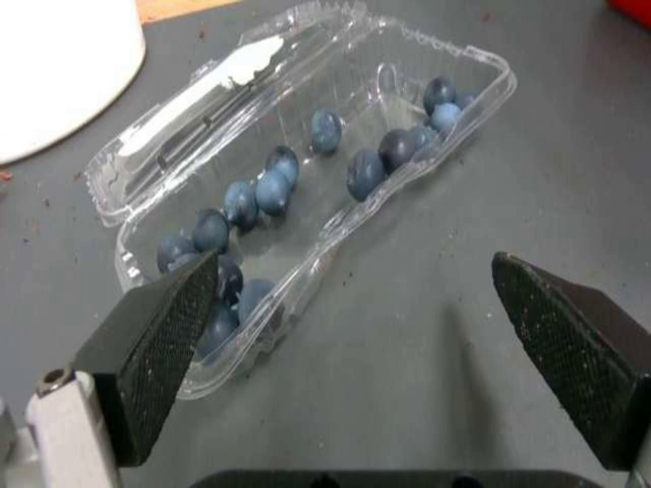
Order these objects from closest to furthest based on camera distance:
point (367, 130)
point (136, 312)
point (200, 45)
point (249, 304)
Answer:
point (136, 312), point (249, 304), point (367, 130), point (200, 45)

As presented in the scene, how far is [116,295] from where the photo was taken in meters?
0.17

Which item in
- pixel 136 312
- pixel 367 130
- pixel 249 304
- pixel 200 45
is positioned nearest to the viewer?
pixel 136 312

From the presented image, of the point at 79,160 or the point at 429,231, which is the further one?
the point at 79,160

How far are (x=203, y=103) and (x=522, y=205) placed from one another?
0.19 m

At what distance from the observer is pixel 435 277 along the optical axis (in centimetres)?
15.2

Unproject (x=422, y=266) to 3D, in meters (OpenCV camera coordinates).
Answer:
(0.046, 0.007, 0.156)

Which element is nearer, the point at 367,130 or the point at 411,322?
the point at 411,322

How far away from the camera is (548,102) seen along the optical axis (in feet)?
0.66

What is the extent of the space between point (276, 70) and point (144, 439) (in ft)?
0.61

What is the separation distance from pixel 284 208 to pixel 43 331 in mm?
135

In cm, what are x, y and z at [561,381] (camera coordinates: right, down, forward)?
(6.2, 2.6, 8.5)

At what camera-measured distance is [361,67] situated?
0.24m

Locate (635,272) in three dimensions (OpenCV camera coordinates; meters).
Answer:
(0.131, 0.007, 0.138)

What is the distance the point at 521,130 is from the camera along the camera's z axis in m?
0.19

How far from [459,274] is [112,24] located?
0.983 feet

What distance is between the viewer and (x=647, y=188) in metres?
0.16

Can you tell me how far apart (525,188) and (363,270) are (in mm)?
91

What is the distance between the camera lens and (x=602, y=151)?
173mm

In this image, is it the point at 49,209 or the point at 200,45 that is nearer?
the point at 49,209

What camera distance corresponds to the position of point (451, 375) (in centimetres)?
13.0

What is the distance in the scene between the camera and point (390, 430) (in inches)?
4.85
